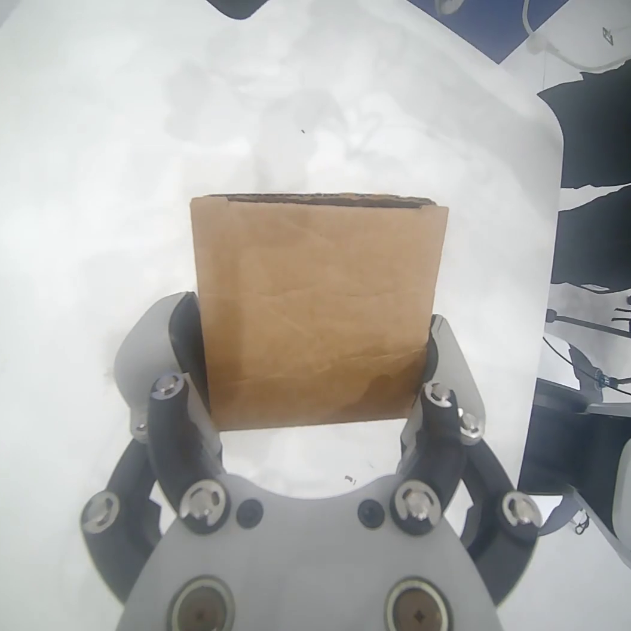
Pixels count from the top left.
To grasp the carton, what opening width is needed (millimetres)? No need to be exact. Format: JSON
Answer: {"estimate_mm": 77}
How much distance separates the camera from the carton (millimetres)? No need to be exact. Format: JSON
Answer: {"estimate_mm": 93}
